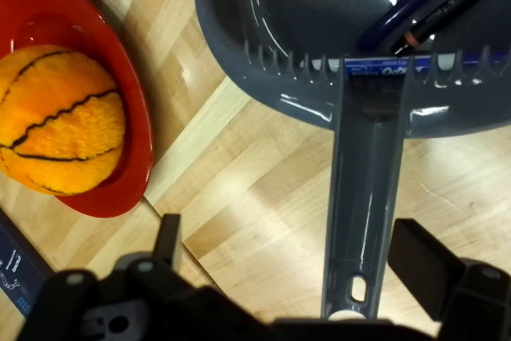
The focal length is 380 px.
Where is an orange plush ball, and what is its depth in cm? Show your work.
Pixel: (55, 130)
Endpoints: (27, 187), (69, 48)
Span in the image = √((69 − 27)² + (187 − 48)²) = 145 px
Physical span ≈ 12.8 cm
Distance = focal length × physical span / span in the image = 380 × 12.8 / 145 = 33.5 cm
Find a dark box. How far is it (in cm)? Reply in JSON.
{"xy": [8, 255], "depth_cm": 67.1}
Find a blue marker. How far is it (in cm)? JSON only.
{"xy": [373, 67], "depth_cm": 17.5}
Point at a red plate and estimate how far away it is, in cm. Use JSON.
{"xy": [138, 150], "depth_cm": 37.1}
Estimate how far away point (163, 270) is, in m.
0.11
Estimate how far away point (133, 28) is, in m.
0.33
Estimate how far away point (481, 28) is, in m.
0.20
